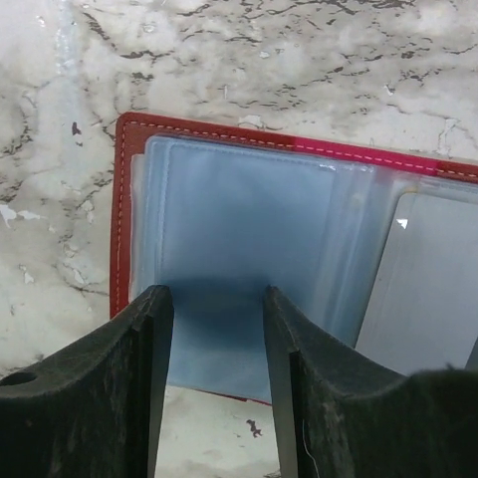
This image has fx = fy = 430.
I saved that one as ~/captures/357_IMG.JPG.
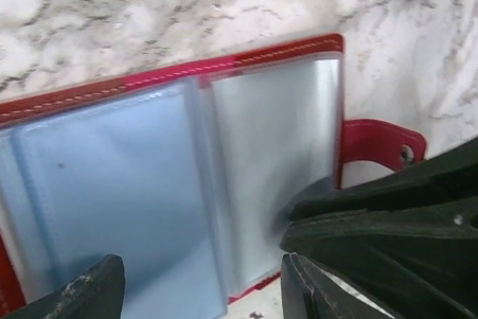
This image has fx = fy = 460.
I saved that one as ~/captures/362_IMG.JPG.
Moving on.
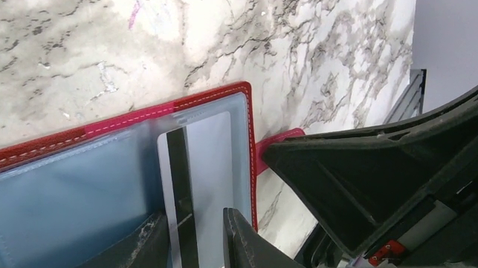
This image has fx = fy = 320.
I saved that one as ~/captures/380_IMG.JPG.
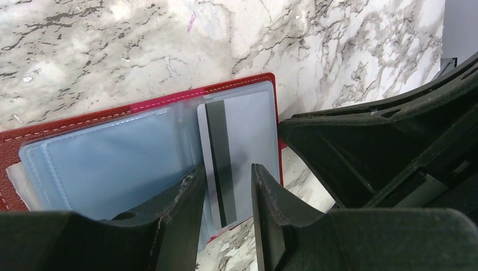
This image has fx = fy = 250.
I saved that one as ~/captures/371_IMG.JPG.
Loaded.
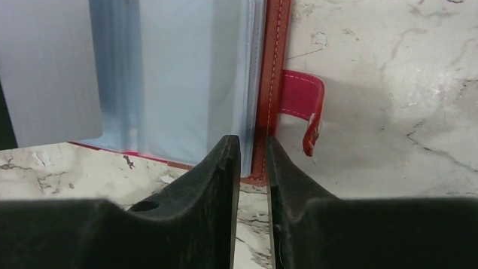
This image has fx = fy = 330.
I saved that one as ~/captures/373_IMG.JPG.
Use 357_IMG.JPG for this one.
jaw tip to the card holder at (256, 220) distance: 1 in
